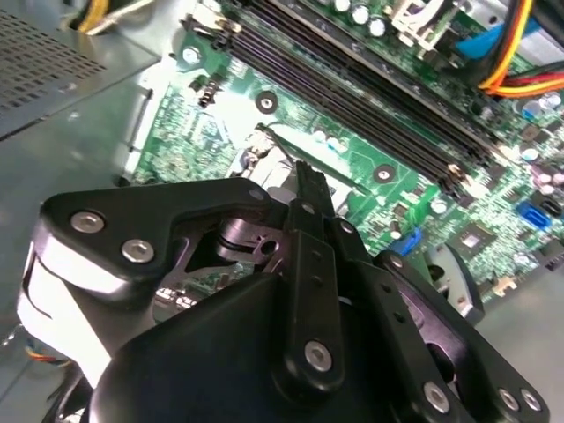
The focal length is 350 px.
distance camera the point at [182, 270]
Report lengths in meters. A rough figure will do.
The depth is 0.10 meters.
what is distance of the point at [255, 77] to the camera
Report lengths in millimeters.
About 173 millimeters.
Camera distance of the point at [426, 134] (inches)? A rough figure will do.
About 7 inches from the camera.
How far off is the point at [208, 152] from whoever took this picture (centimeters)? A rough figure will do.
About 20 centimeters from the camera.
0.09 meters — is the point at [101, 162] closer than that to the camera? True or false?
False.
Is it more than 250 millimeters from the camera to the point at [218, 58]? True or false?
False.
